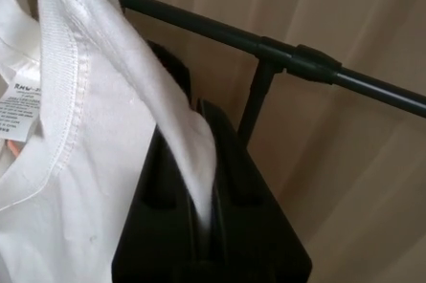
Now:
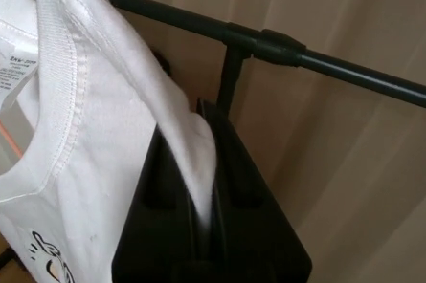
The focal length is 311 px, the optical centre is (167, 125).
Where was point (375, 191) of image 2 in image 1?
[390, 208]
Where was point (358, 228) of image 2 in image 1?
[370, 245]
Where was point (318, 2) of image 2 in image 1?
[343, 15]
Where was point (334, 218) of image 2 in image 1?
[345, 233]
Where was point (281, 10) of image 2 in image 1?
[304, 21]
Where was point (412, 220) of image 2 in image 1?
out of view
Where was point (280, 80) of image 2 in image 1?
[297, 92]
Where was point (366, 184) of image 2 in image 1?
[381, 200]
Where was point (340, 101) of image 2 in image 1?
[359, 116]
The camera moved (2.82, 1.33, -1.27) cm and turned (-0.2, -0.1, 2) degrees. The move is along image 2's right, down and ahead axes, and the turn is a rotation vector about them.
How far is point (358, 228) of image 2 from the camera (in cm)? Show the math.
In image 1: (370, 245)
Lens distortion: small
With the camera's turn undone = (370, 245) rotated by (0.2, 0.1, -2) degrees = (375, 237)
Disparity in x = 375 - 358 = 17 px
Pixels from centre = 375 - 167 = 208 px
Depth = (focal length * move right - pixels from centre * move ahead) / disparity = (311 * 2.82 - 208 * (-1.27)) / 17 = (877.02 - (-264.16)) / 17 = 1141.18 / 17 = 67.1 cm
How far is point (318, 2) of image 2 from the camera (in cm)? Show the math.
In image 1: (343, 15)
Lens distortion: small
With the camera's turn undone = (343, 15) rotated by (0.2, 0.1, -2) degrees = (340, 8)
Disparity in x = 340 - 318 = 22 px
Pixels from centre = 340 - 167 = 173 px
Depth = (focal length * move right - pixels from centre * move ahead) / disparity = (311 * 2.82 - 173 * (-1.27)) / 22 = (877.02 - (-219.71)) / 22 = 1096.73 / 22 = 49.9 cm
